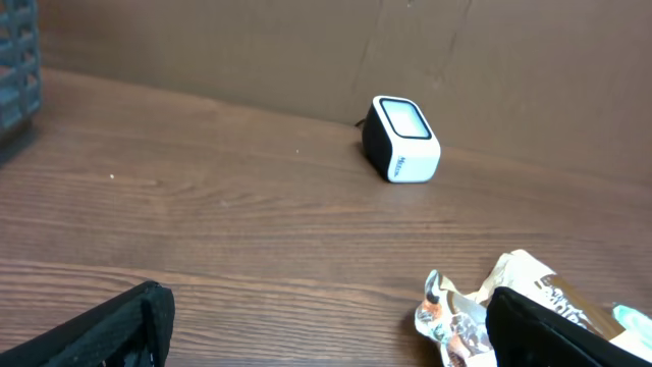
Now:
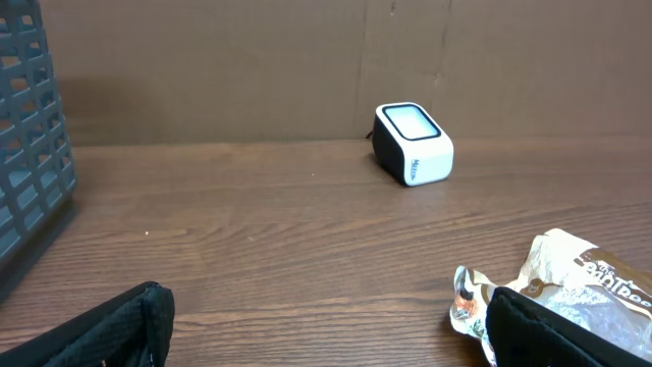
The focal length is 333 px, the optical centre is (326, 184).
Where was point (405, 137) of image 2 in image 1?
[397, 132]
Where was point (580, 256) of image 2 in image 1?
[540, 279]
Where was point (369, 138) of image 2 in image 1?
[359, 126]
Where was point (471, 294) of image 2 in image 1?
[436, 298]
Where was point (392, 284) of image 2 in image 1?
[360, 276]
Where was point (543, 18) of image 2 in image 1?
[549, 47]
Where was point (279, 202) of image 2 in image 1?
[259, 172]
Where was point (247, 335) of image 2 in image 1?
[205, 302]
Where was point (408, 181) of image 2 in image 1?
[390, 177]
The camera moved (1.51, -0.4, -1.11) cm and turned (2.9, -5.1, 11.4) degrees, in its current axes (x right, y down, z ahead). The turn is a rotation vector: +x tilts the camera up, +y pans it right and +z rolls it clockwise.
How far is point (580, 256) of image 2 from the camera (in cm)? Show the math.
Same point in image 1: (540, 279)
Lens distortion: small
Without the rotation = (540, 279) rotated by (-2.9, 5.1, -11.4) degrees = (606, 253)
Disparity in x = 606 − 580 = 26 px
Pixels from centre = 606 − 326 = 280 px
Depth = (focal length × move right − pixels from centre × move ahead) ÷ disparity = (333 × 1.51 − 280 × (-1.11)) ÷ 26 = (502.83 − (-310.8)) ÷ 26 = 813.63 ÷ 26 = 31.3 cm
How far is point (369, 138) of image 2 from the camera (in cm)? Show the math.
Same point in image 1: (359, 126)
Lens distortion: small
Without the rotation = (359, 126) rotated by (-2.9, 5.1, -11.4) degrees = (378, 134)
Disparity in x = 378 − 369 = 9 px, too small to triangulate
Depth by eye ≈ 64.3 cm
